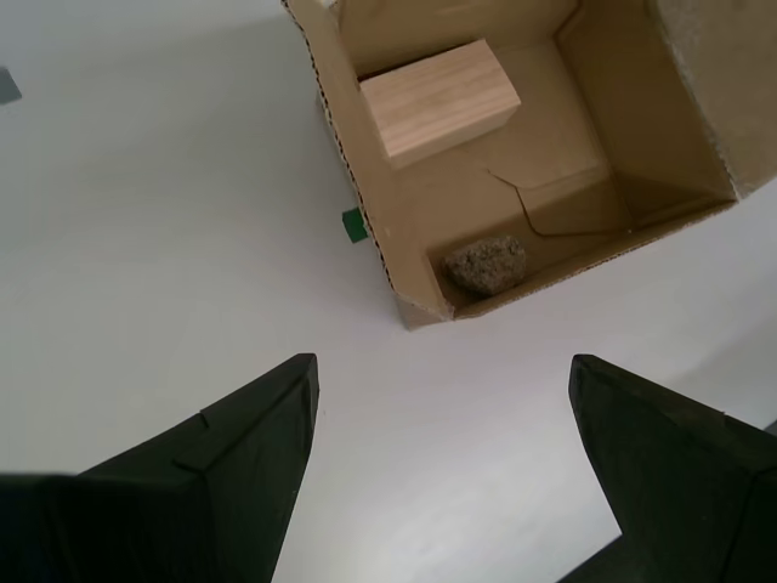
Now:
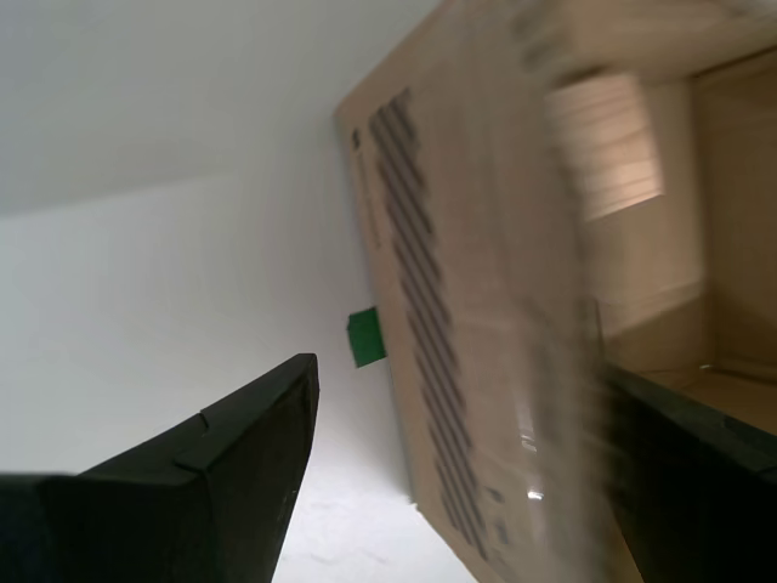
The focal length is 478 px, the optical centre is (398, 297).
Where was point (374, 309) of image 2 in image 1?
[357, 208]
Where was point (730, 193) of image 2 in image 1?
[599, 99]
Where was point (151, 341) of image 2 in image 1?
[233, 235]
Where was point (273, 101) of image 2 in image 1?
[280, 102]
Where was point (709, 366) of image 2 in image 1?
[631, 229]
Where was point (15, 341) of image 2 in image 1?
[169, 239]
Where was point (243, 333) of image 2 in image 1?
[282, 227]
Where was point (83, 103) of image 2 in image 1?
[188, 120]
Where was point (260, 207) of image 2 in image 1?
[281, 158]
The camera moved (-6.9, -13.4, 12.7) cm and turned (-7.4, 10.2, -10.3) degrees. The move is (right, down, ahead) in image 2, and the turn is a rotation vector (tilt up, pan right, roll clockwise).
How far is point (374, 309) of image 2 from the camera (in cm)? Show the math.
Match in image 1: (357, 208)
Lens distortion: small
With the camera's turn undone = (357, 208) rotated by (7.4, -10.2, 10.3) degrees = (290, 124)
Parallax in y = 124 - 309 = -185 px
Pixels from centre = 124 - 297 = -173 px
Depth = (focal length * move down - pixels from centre * move ahead) / parallax = (478 * (-13.4) - (-173) * 12.7) / (-185) = (-6405.2 - (-2197.1)) / (-185) = -4208.1 / (-185) = 22.7 cm
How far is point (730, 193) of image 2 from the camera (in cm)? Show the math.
Match in image 1: (599, 99)
Lens distortion: small
With the camera's turn undone = (599, 99) rotated by (7.4, -10.2, 10.3) degrees = (550, 71)
Parallax in x = 550 - 730 = -180 px
Pixels from centre = 550 - 398 = 152 px
Depth = (focal length * move right - pixels from centre * move ahead) / parallax = (478 * (-6.9) - 152 * 12.7) / (-180) = (-3298.2 - 1930.4) / (-180) = -5228.6 / (-180) = 29.0 cm
